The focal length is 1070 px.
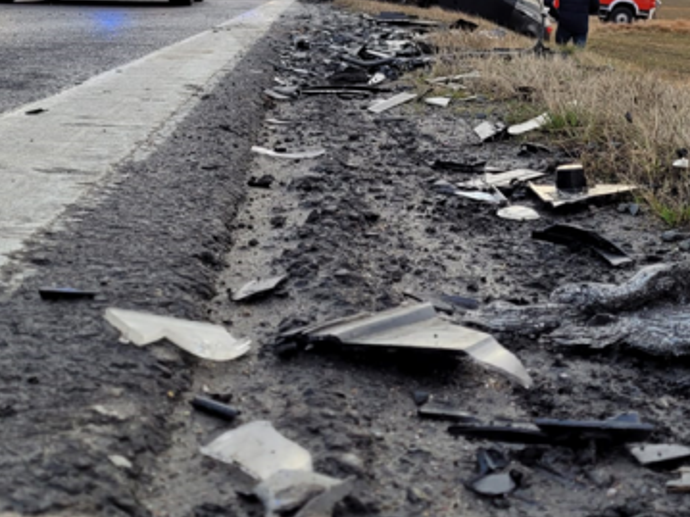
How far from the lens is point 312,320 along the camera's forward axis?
1875 mm

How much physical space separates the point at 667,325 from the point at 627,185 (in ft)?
4.18

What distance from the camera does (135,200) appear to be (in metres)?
2.47

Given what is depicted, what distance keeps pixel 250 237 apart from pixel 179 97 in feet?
6.33

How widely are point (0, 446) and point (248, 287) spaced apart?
0.84m

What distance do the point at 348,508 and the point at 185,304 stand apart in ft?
2.28

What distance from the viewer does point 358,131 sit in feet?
14.1

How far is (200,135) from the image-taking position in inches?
137

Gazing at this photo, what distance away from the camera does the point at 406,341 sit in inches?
68.9

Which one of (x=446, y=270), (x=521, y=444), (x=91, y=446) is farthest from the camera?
(x=446, y=270)

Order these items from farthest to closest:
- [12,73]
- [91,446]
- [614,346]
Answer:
[12,73]
[614,346]
[91,446]

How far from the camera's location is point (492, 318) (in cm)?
203

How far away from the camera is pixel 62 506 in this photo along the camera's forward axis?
1.13m

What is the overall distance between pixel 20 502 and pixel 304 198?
1.84 metres

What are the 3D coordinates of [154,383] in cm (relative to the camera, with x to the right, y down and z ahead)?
(-26, 17, 149)

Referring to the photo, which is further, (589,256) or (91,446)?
(589,256)

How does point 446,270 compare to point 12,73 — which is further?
point 12,73

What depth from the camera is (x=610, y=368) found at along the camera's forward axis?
182 centimetres

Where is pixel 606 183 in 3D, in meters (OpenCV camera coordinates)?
(0.81, -0.23, 3.28)

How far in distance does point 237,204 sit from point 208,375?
121 cm

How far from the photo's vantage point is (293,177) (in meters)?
3.23

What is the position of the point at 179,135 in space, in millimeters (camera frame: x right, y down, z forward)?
(-523, -391, 3405)
